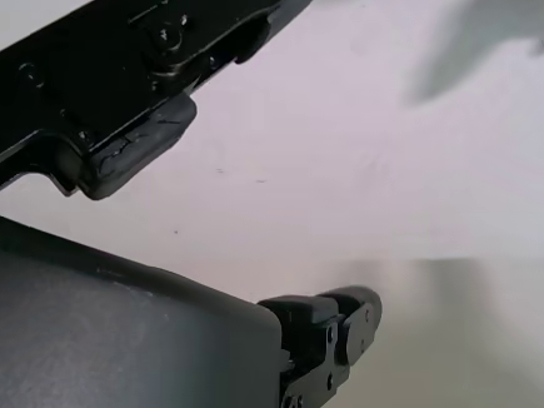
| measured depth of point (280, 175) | 46.7 cm |
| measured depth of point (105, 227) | 51.3 cm |
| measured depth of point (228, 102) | 37.1 cm |
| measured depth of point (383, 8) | 31.4 cm |
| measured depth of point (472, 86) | 39.1 cm |
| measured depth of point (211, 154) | 42.6 cm |
